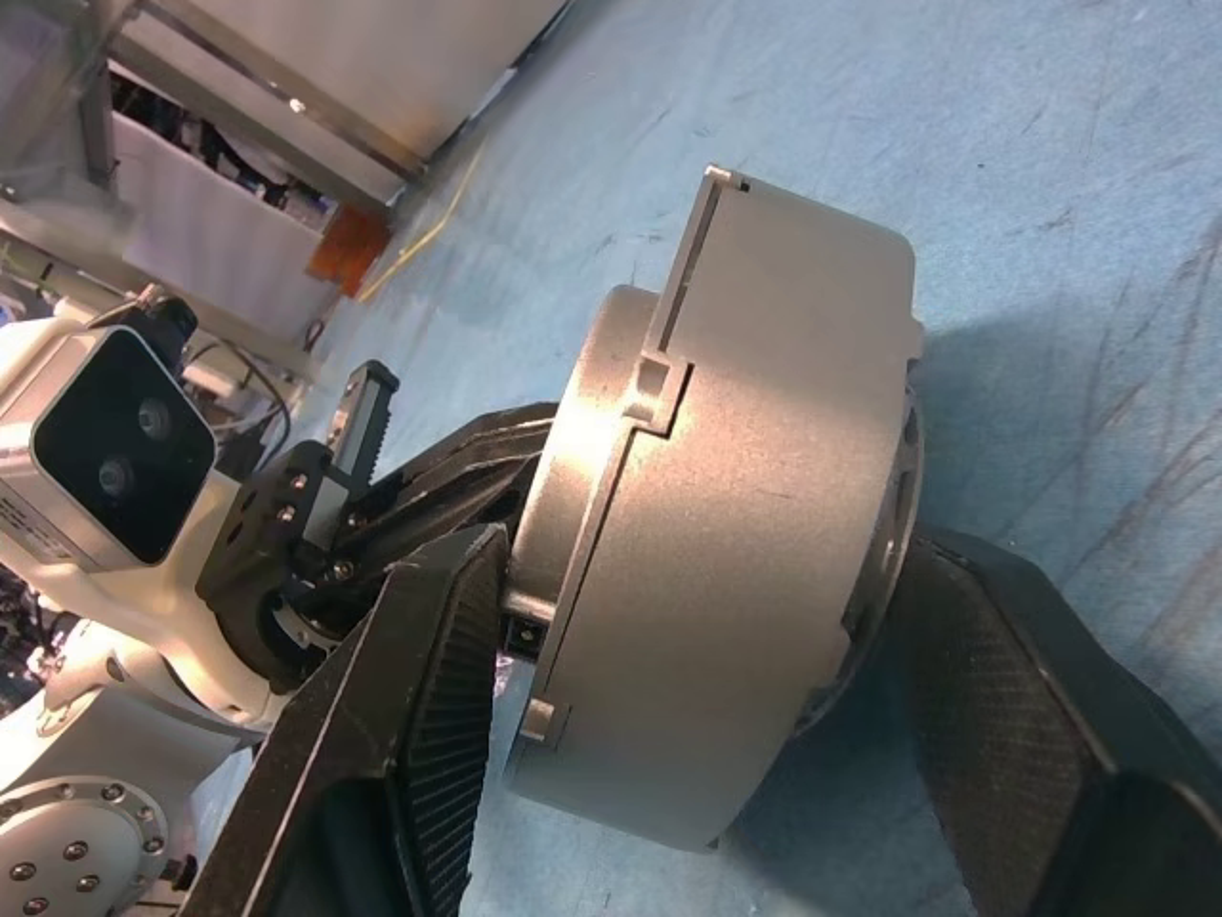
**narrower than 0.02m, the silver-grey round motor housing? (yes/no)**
No

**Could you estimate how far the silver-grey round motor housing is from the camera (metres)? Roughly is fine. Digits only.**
0.08

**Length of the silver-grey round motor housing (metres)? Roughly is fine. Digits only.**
0.09

